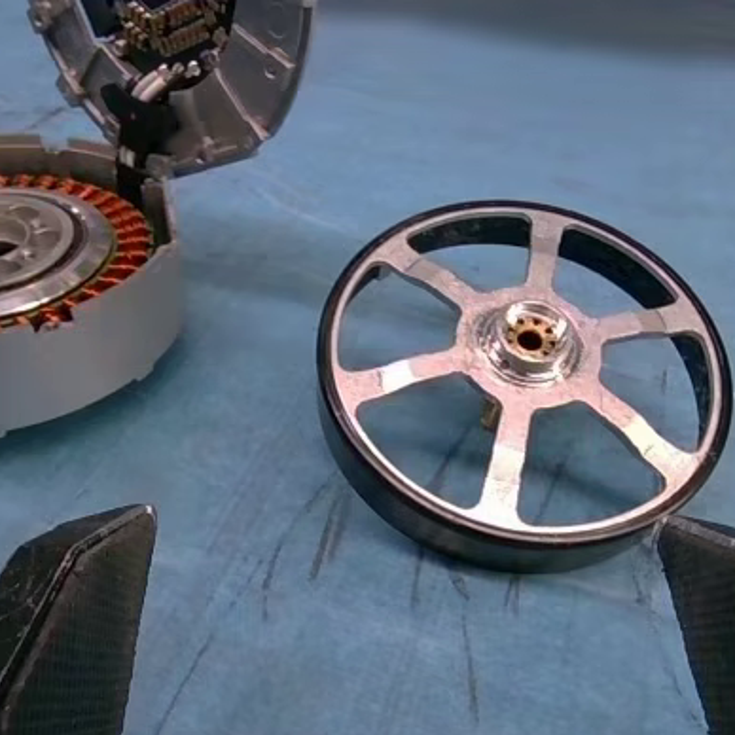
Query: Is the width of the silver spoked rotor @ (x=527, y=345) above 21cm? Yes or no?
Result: no
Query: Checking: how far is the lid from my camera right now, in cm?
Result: 17.0
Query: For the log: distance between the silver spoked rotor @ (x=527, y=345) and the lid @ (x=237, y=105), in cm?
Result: 8.6
